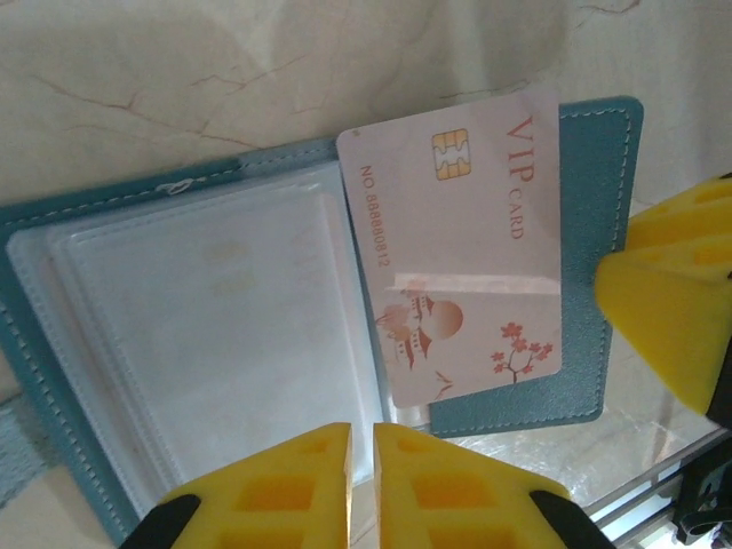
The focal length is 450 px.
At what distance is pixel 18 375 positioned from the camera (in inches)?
3.84

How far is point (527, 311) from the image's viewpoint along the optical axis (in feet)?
0.418

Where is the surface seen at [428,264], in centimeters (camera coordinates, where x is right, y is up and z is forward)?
(1.8, 0.3, 11.9)

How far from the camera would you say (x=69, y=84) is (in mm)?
86

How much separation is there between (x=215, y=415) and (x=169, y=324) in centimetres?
2.6

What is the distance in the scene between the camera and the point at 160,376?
106mm

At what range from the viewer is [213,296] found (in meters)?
0.108

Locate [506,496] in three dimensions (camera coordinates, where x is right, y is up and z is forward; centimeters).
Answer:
(2.0, -3.1, 6.2)

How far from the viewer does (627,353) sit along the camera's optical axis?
20.5 centimetres

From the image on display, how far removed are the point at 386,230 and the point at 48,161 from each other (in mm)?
75

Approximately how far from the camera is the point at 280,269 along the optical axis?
0.113m

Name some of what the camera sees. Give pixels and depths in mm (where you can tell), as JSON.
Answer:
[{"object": "pale pink credit card", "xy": [469, 252], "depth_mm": 117}, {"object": "glossy clear sheet", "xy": [623, 440]}]

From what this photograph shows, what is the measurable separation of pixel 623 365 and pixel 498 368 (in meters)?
0.110

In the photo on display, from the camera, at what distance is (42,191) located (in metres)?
0.090

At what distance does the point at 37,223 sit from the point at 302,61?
0.219 feet

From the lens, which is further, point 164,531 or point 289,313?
point 289,313

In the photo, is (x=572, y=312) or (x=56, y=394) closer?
(x=56, y=394)
